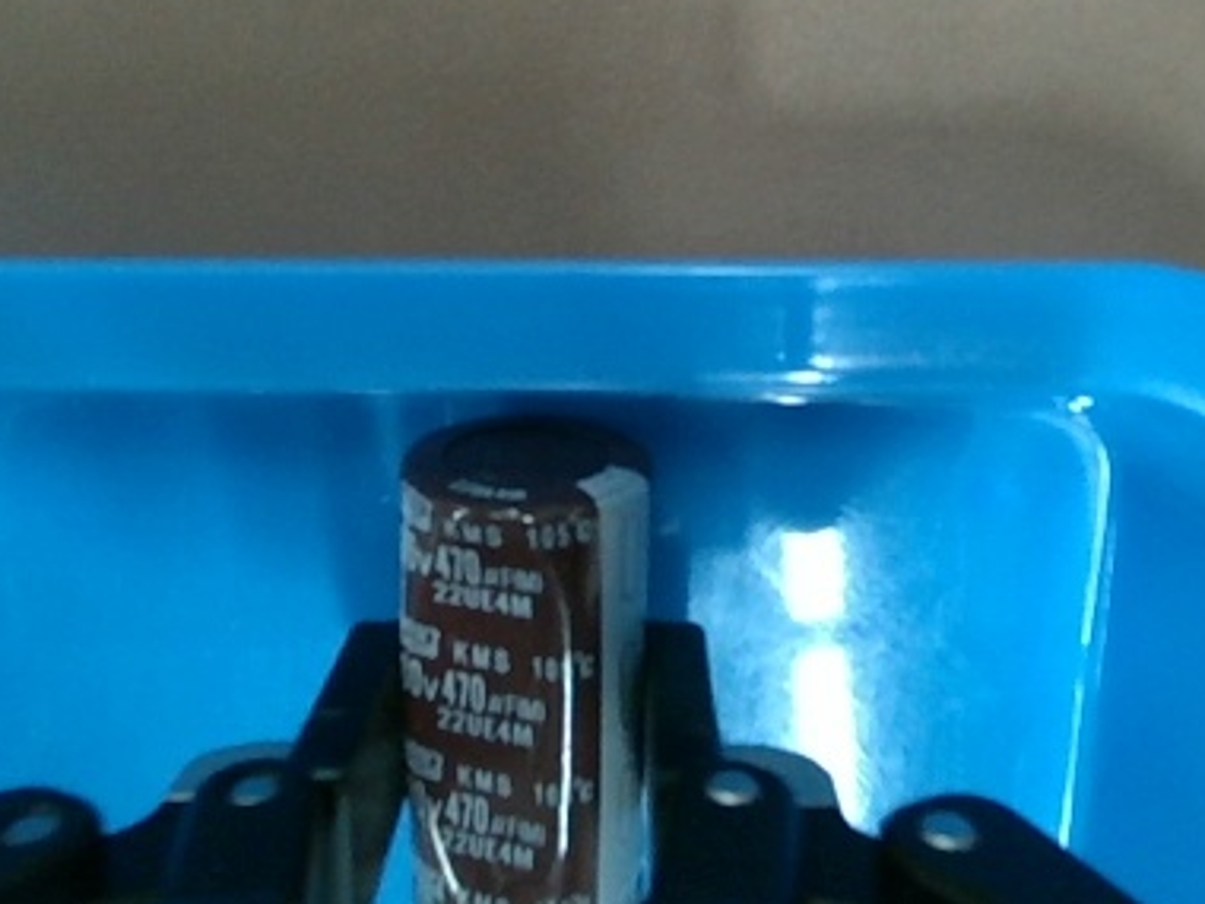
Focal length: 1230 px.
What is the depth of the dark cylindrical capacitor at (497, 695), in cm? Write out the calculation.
Real size ≈ 2.7 cm
Endpoints: (405, 694), (640, 699)
Apparent size = √((640 − 405)² + (699 − 694)²) = 235 px
Depth = focal length × real size / apparent size = 1230 × 2.7 / 235 = 14.1 cm
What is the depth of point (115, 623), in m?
0.169
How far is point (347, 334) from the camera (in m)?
0.122
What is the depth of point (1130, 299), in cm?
11.8
